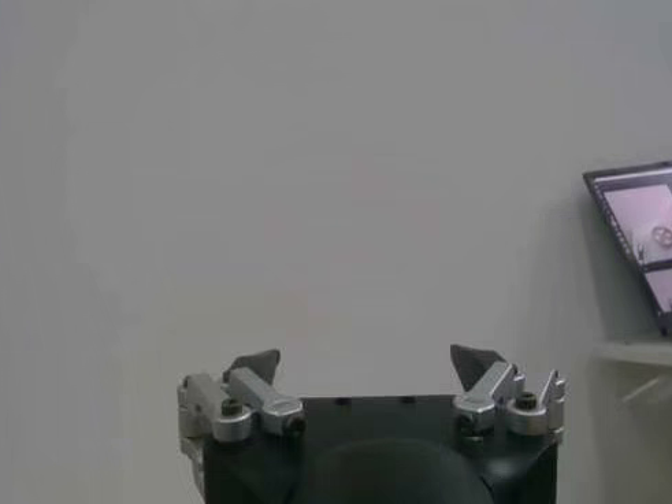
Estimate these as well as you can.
Q: I need the actual distance from the spot at (39, 466) to the spot at (52, 177), not the on-screen one. (in millimeters) Leave out the unit.
A: 353
Q: What's the z-distance of the spot at (82, 148) from the camera (millimeters)? Leave out the unit.
A: 589
Q: Based on this photo, what's the distance between the spot at (355, 43) and the spot at (654, 308) (millimeters)? Leave out the unit.
A: 528
Q: If I'm looking through this camera, how far away is the spot at (39, 466) (millimeters)? Leave out the unit.
A: 546
Q: How far is the spot at (545, 356) from the spot at (82, 148) (millimeters)? Leave out the unit.
A: 672
